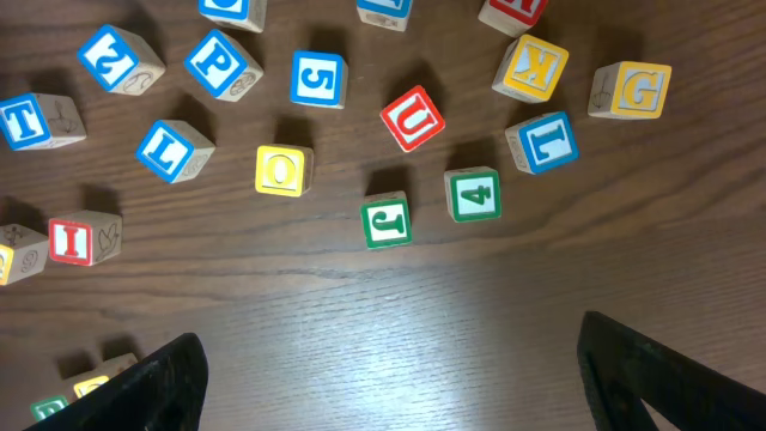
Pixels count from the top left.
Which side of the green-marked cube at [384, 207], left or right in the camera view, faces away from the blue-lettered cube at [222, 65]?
right

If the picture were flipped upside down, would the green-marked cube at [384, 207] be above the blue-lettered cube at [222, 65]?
yes

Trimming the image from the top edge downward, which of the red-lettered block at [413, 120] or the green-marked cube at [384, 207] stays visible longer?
the green-marked cube

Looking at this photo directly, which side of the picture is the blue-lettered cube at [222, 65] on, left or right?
left

